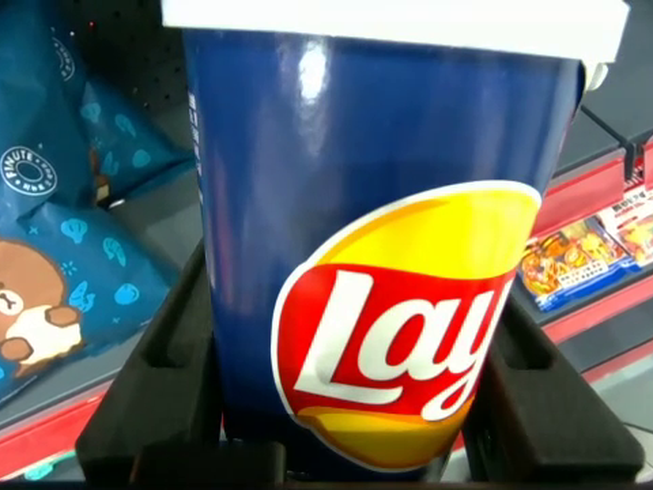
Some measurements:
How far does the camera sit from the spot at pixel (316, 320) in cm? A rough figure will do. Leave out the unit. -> 6
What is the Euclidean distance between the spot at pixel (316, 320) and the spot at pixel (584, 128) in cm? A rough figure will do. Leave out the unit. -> 36
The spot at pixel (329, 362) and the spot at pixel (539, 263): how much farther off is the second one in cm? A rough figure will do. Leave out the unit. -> 64
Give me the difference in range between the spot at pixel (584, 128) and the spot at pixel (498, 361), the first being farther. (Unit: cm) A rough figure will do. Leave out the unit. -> 27
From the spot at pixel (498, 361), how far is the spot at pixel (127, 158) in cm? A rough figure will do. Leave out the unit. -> 37
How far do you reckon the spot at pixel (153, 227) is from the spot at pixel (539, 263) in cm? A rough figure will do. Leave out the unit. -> 58
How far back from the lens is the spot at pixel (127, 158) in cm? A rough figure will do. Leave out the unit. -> 38
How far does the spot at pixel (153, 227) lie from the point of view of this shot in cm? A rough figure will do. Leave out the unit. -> 39
